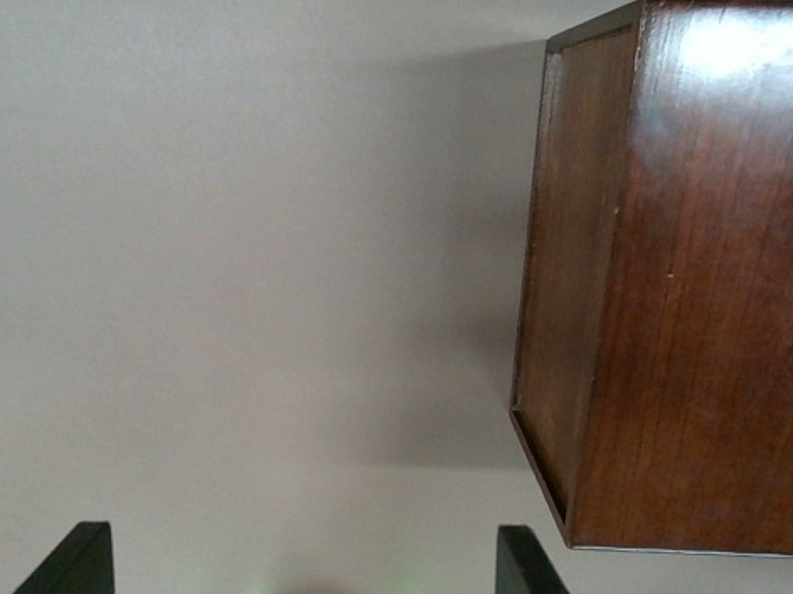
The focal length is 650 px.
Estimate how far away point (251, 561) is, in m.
0.709
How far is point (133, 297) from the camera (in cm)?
62.9
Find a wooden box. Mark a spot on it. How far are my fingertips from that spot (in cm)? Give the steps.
Where the fingertips would meet: pixel (304, 558), depth ≈ 16.4 cm
Wooden box: pixel (711, 273), depth ≈ 38.5 cm
Ahead = object depth - fingertip depth = 38.5 - 16.4 = 22.1 cm
Right of the fingertips ≈ 22.7 cm
Down from the fingertips ≈ -8.5 cm
Straight-line distance = √(ahead² + right² + down²) = √(22.1² + 22.7² + (-8.5)²) = 32.8 cm
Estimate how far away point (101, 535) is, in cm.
14.3
